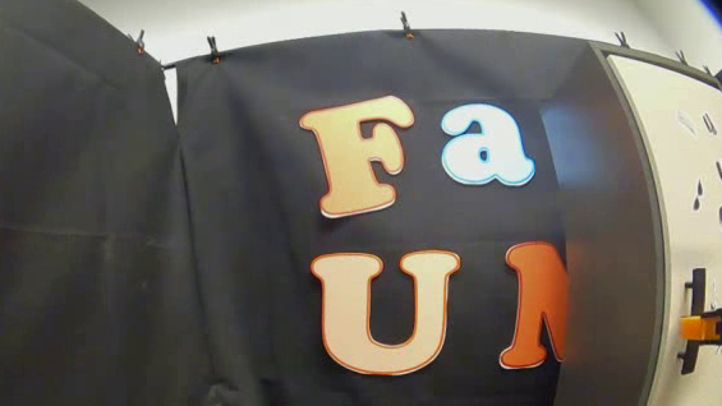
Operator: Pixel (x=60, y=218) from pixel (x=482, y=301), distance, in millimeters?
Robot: ~861mm
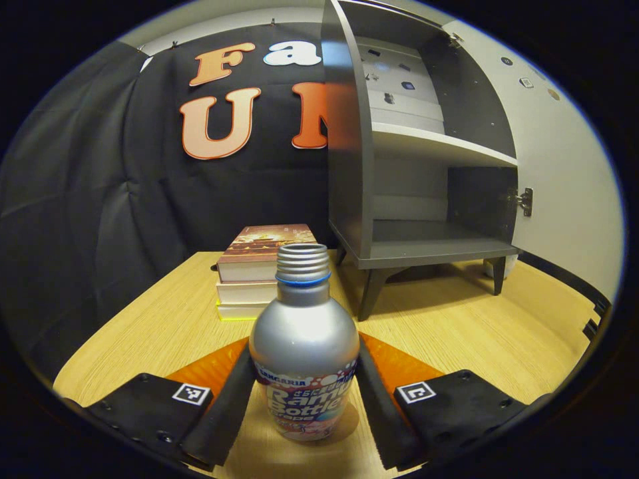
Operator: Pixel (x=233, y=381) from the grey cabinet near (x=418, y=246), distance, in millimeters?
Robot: ~323mm
